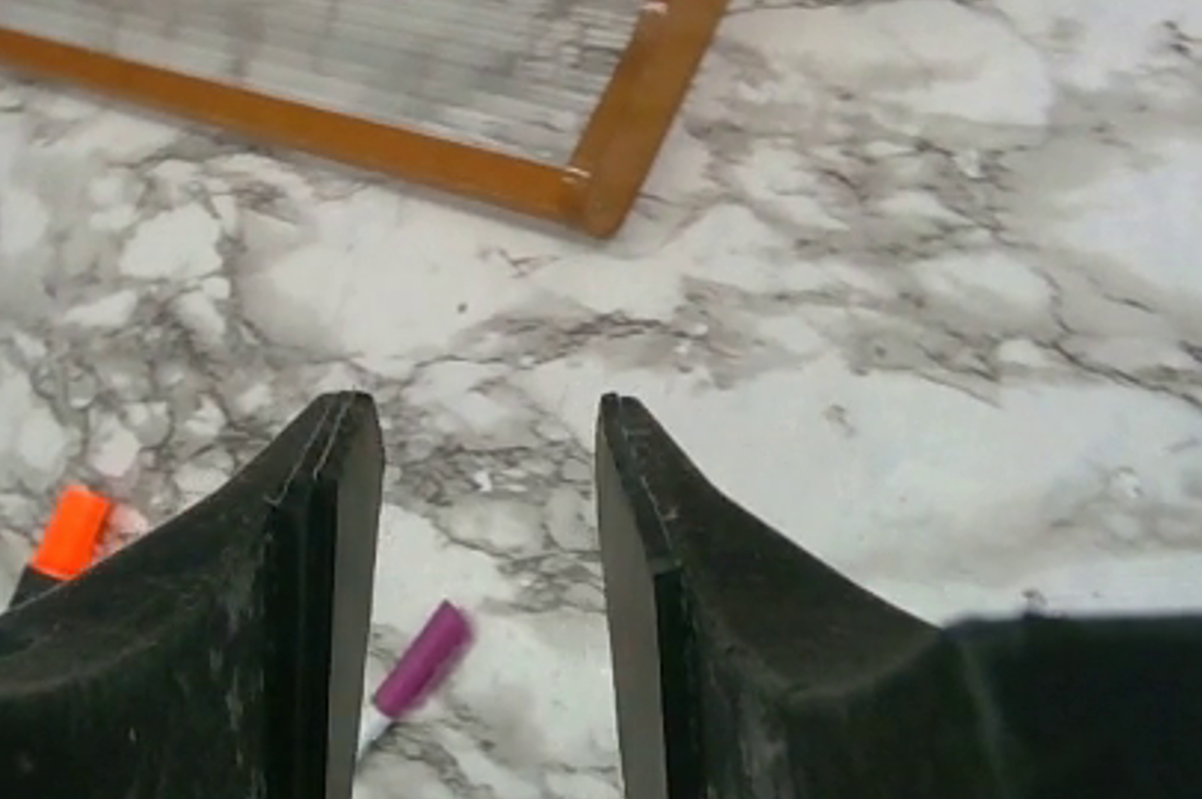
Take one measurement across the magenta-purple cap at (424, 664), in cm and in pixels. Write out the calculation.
True size ≈ 4.1 cm
Endpoints: (389, 714), (461, 613)
Apparent size = √((461 - 389)² + (714 - 613)²) = 124 px
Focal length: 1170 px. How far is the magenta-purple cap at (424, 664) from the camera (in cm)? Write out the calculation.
Depth = focal length × true size / apparent size = 1170 × 4.1 / 124 = 38.7 cm
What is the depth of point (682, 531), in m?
0.096
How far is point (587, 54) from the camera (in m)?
0.484
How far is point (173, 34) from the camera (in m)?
0.592
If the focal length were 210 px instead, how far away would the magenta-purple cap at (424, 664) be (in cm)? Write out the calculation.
Depth = focal length × true size / apparent size = 210 × 4.1 / 124 = 6.9 cm
